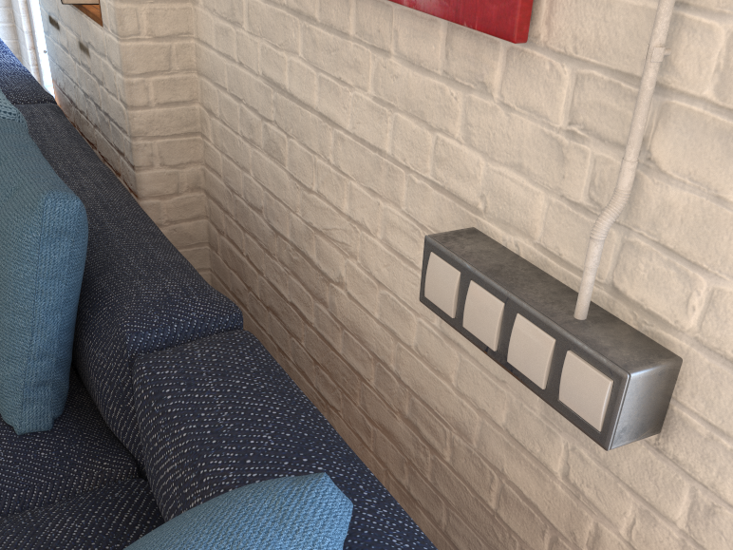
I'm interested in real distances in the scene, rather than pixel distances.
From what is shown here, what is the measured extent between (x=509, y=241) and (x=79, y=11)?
1.65 m

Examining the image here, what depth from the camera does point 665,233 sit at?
2.92 ft

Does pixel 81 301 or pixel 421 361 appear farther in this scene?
pixel 81 301

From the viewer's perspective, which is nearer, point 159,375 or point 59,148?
point 159,375

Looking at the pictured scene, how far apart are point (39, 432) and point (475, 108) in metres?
0.91

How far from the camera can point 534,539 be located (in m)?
1.17

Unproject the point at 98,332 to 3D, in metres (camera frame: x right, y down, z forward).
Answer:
(-0.46, 0.10, 1.42)

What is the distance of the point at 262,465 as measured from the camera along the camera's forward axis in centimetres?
104

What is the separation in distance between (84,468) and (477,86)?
889 mm

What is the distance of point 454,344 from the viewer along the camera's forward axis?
1.29 meters

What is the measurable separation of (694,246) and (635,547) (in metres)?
0.38

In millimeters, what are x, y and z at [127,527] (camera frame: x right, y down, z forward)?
(-373, 388, 1244)

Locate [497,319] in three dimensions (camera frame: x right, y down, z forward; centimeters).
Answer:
(16, 6, 103)

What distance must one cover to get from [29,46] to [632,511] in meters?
4.11

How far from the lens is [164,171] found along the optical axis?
2.20 meters

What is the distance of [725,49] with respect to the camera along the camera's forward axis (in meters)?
0.81

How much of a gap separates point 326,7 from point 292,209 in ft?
1.37

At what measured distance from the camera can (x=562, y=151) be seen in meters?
1.02

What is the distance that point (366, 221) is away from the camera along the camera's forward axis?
1.48 metres

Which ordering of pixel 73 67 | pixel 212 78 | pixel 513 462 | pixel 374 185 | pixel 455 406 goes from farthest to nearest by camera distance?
1. pixel 73 67
2. pixel 212 78
3. pixel 374 185
4. pixel 455 406
5. pixel 513 462

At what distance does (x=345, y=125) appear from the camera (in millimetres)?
1497

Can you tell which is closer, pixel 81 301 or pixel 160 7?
pixel 81 301

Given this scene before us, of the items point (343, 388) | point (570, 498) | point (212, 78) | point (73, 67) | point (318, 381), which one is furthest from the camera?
point (73, 67)
